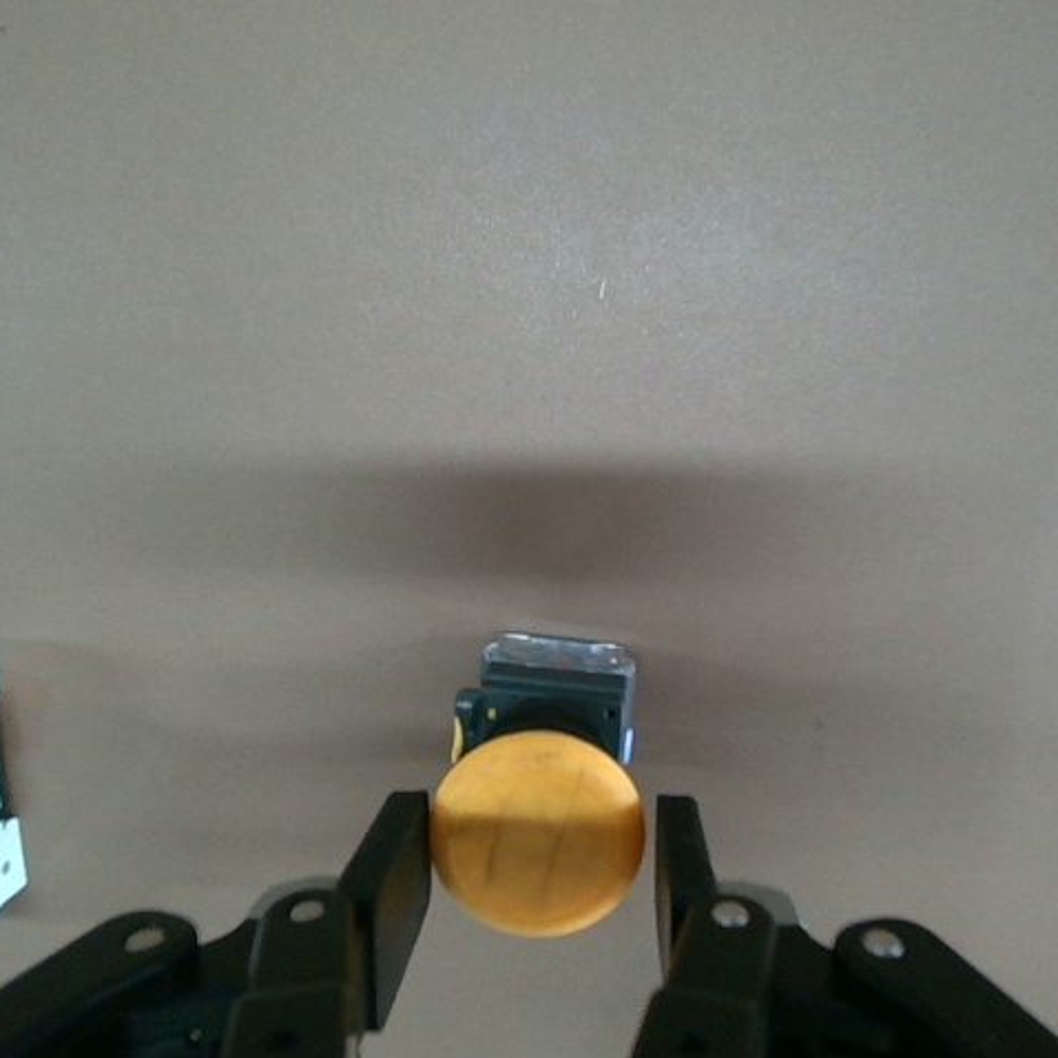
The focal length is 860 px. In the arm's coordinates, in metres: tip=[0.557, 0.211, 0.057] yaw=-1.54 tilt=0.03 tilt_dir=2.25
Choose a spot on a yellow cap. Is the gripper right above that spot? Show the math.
Yellow cap: at (536, 817)
Spot straight below the gripper: (546, 846)
Offset right in the picture ≈ 0.000 m
Offset up in the picture ≈ 0.013 m
Picture right, in the arm's axes = (cos(yaw), sin(yaw)) = (cos(-1.54), sin(-1.54)) = (0.031, -1.000)
Picture up, in the arm's axes = (-sin(yaw), cos(yaw)) = (1.000, 0.031)
Move = offset right * picture right + offset up * picture up = 0.000 * (0.031, -1.000) + 0.013 * (1.000, 0.031) = (0.013, 0.000) m
New position = tip + move = (0.557, 0.211) + (0.013, 0.000) = (0.570, 0.211) m
Distance to move = sqrt(0.013^2 + 0.000^2) = 0.013 m
Lined up (within 0.02 m)? 0.013 < 0.02, so yes
